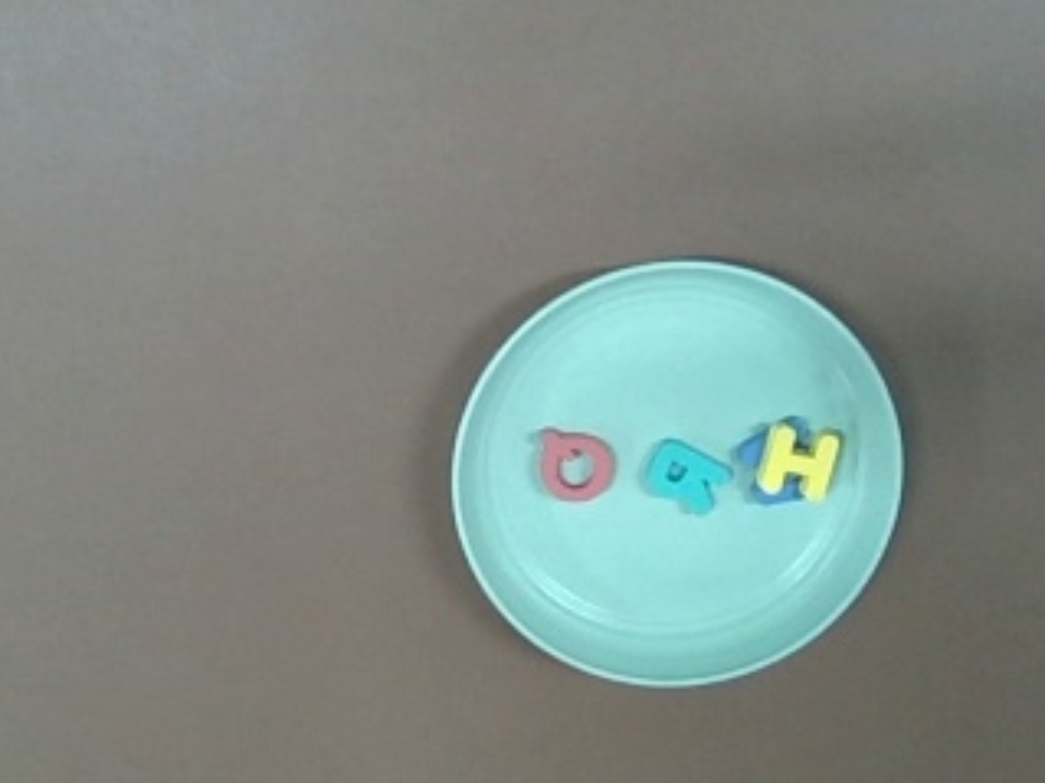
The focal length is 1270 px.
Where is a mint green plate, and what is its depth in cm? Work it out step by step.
Pixel: (650, 591)
Edge pixels: (453, 475), (902, 475)
Span in pixels = 902 − 453 = 449 px
True span ≈ 19.9 cm
Depth = focal length × true span ÷ span in pixels = 1270 × 19.9 ÷ 449 = 56.3 cm
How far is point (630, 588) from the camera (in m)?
0.60
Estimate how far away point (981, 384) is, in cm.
57.6
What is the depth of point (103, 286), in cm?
57.7
